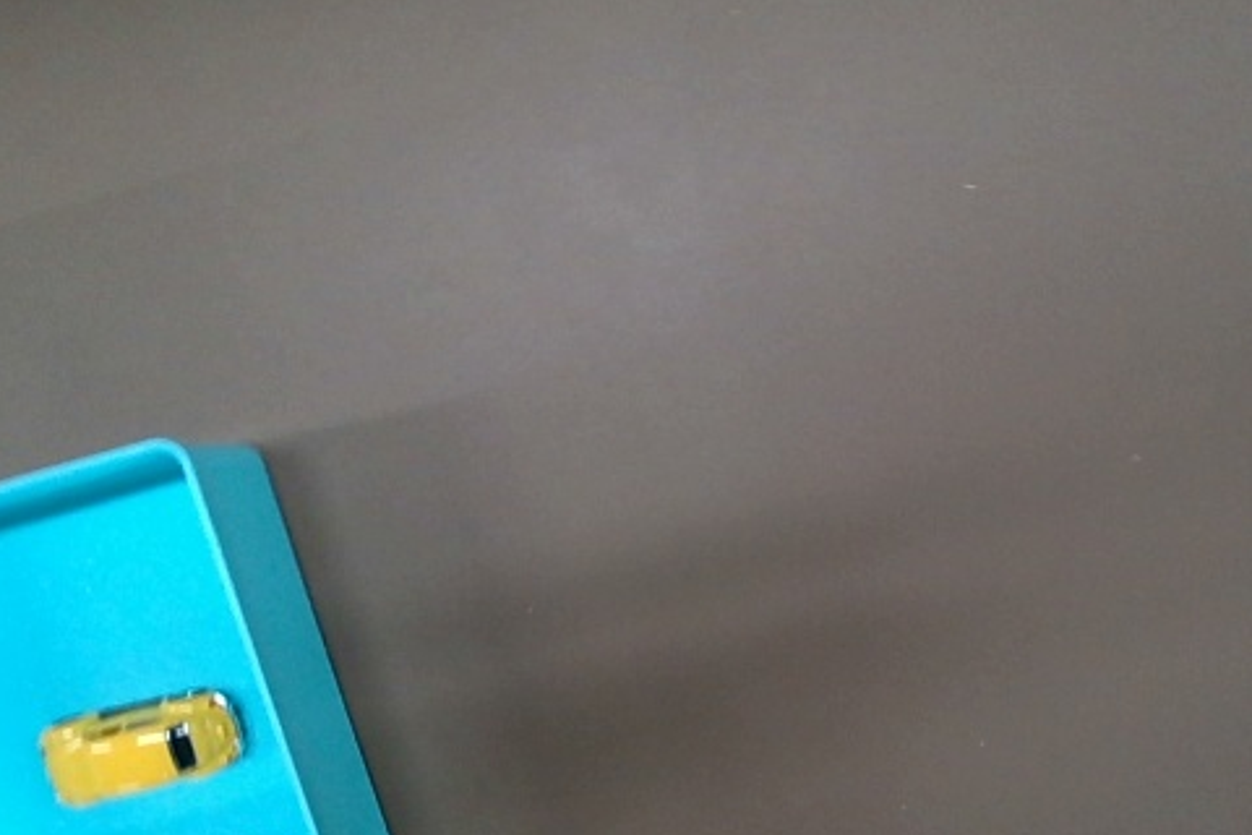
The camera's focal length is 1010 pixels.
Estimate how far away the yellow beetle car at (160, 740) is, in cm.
53.6
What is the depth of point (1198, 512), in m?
0.56
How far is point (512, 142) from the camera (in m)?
0.53
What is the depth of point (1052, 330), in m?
0.54
